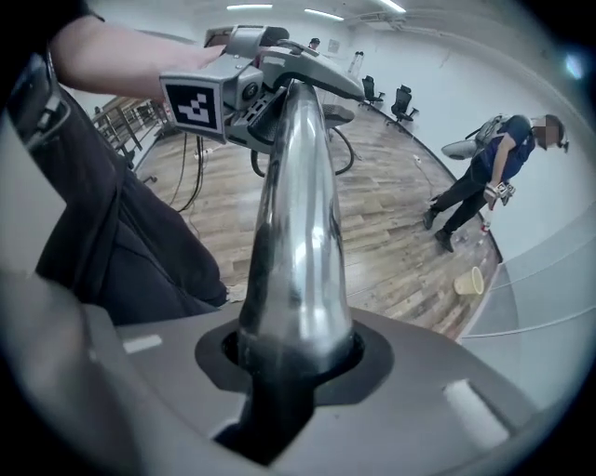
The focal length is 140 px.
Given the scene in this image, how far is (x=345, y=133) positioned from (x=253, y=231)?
2220 millimetres

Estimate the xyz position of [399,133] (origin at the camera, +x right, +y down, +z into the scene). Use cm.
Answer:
(251.8, -244.8, 257.6)

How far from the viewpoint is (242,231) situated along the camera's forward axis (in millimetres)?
1019

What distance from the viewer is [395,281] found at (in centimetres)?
93.1

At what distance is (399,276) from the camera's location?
3.120 ft

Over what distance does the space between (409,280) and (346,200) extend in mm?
884

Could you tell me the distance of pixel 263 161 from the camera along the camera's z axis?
4.582ft

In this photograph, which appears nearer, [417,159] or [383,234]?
[383,234]

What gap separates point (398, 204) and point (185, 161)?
253.0 cm

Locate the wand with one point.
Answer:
(296, 243)

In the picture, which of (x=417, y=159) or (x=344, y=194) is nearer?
(x=344, y=194)

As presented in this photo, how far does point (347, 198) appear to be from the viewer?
4.169ft

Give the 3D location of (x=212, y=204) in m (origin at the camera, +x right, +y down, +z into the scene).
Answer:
(-0.716, -0.241, 1.100)

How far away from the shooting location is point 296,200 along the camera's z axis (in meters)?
0.07

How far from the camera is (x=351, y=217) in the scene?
117.1cm

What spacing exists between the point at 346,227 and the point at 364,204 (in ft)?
1.19

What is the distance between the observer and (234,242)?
0.97 m

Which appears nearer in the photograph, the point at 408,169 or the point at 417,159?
the point at 408,169
